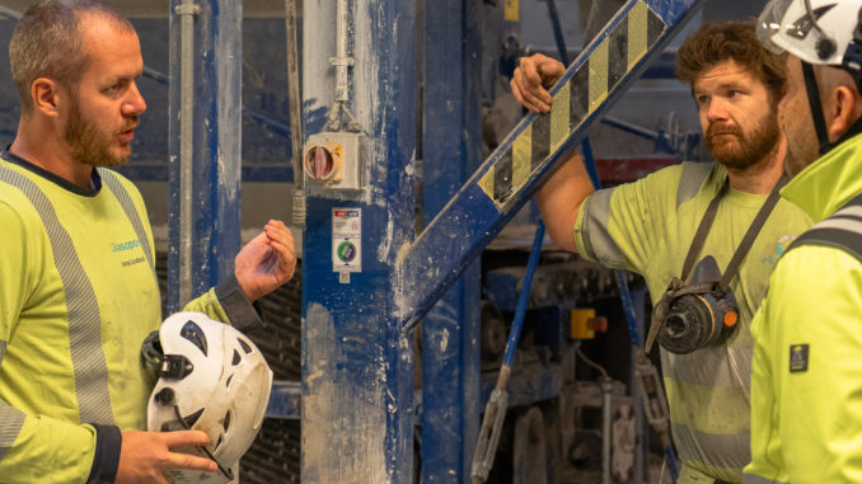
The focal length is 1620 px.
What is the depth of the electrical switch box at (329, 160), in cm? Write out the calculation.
Edge pixels: (302, 160), (363, 160)
Real span ≈ 13.9 cm
Span in the image = 363 - 302 = 61 px
Depth = focal length * real span / span in the image = 1620 * 13.9 / 61 = 369.1 cm
